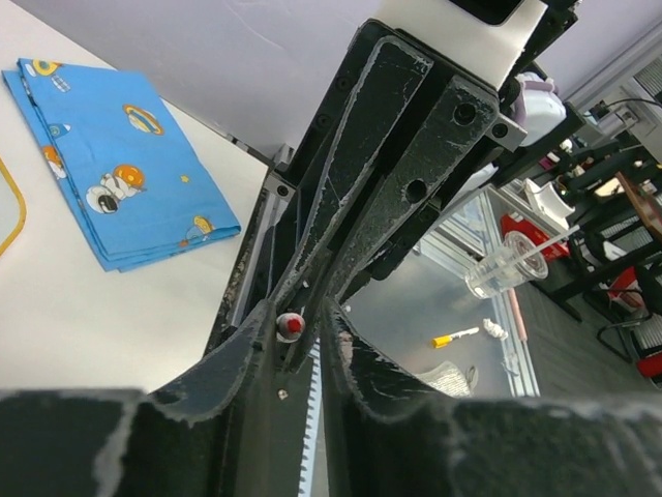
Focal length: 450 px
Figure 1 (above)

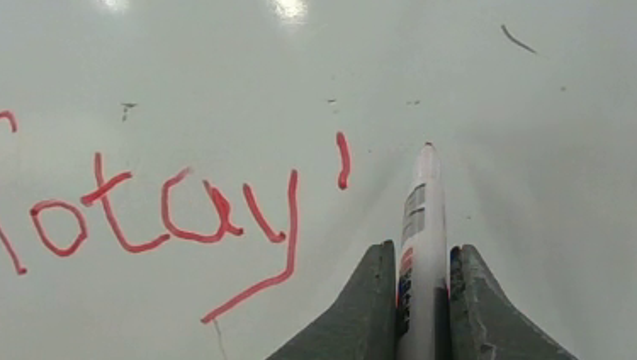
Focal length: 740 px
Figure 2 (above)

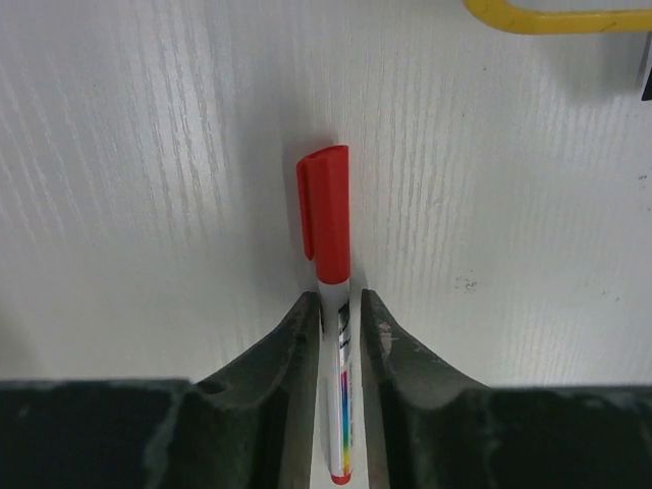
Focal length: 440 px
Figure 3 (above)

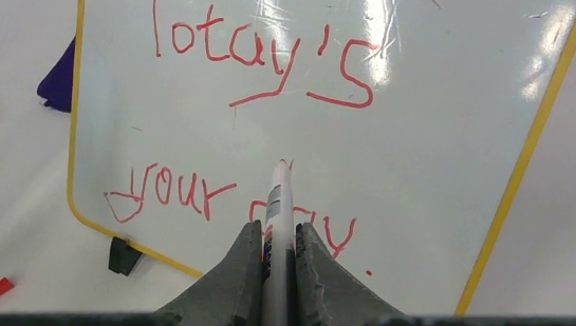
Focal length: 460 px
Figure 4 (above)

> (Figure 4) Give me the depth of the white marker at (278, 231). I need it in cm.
Close to 13.9 cm.
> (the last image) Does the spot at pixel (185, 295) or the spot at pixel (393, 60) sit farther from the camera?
The spot at pixel (393, 60) is deeper.
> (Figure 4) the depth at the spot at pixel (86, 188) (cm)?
40.8 cm.
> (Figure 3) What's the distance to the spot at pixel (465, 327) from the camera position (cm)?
It's roughly 16.3 cm from the lens.
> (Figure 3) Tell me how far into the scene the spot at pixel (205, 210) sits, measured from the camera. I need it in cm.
Depth: 13.4 cm.
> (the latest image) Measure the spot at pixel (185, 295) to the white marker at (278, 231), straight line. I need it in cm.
Looks like 5.5 cm.
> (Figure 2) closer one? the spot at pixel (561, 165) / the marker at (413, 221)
The marker at (413, 221) is the nearer one.
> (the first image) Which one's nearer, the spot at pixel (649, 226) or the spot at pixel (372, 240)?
The spot at pixel (372, 240) sits closer.
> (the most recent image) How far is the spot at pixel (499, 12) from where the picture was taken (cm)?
The depth is 25.7 cm.
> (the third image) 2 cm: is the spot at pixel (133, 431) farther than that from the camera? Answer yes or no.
yes
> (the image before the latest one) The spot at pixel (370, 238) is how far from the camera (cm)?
About 14.3 cm.
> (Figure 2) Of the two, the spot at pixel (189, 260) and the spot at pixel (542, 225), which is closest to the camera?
The spot at pixel (542, 225) is closest.
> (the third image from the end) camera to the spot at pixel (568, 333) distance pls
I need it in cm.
Approximately 24.0 cm.
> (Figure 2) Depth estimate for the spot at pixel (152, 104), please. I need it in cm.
Approximately 25.5 cm.
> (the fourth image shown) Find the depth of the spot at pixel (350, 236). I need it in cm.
Its depth is about 31.8 cm.
